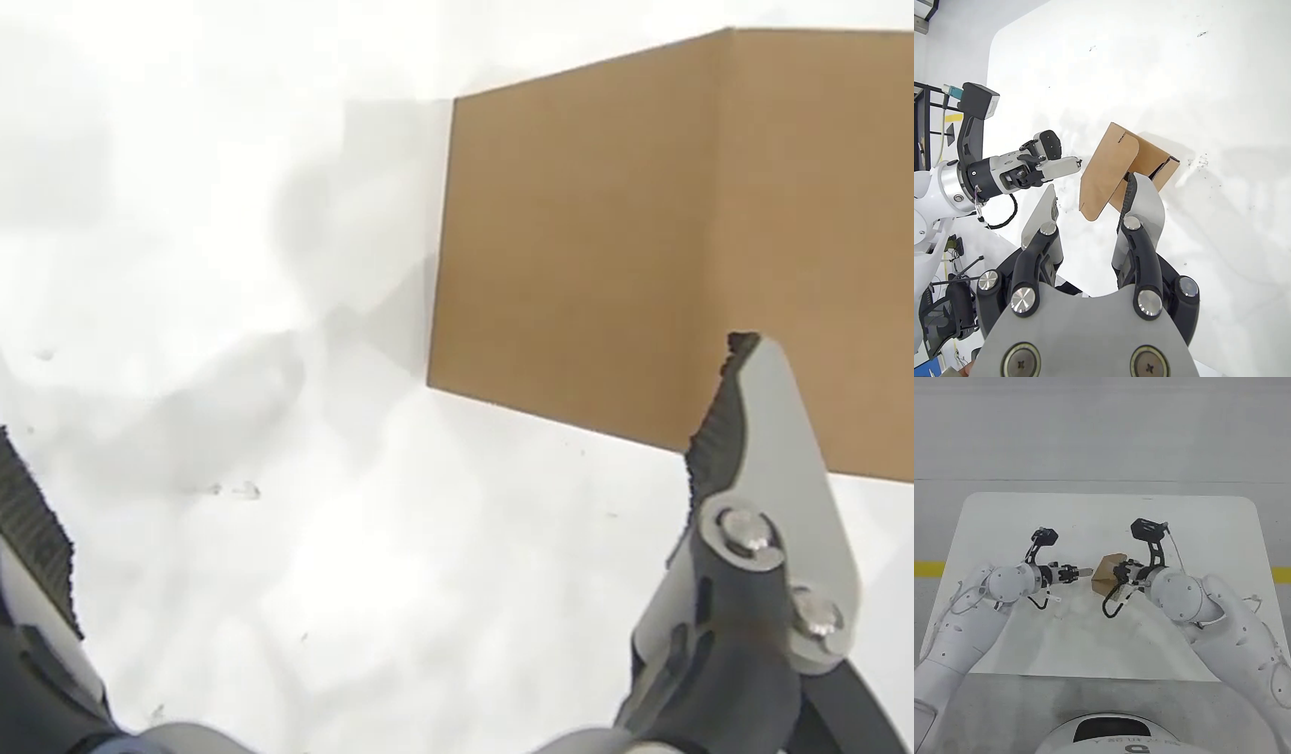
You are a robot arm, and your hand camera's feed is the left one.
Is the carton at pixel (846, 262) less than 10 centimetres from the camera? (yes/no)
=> No.
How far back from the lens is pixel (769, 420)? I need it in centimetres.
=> 10.6 centimetres.
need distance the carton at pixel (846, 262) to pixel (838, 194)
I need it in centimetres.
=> 1.2 centimetres.
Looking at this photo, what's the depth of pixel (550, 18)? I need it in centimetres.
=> 21.0 centimetres.
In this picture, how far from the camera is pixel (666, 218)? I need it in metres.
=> 0.139 metres.
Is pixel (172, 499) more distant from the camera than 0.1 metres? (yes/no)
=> Yes.
